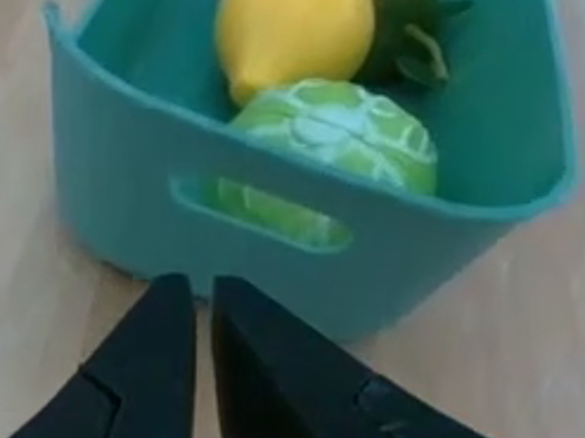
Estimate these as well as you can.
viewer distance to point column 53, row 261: 170mm
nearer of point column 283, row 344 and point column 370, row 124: point column 283, row 344
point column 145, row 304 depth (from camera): 94mm
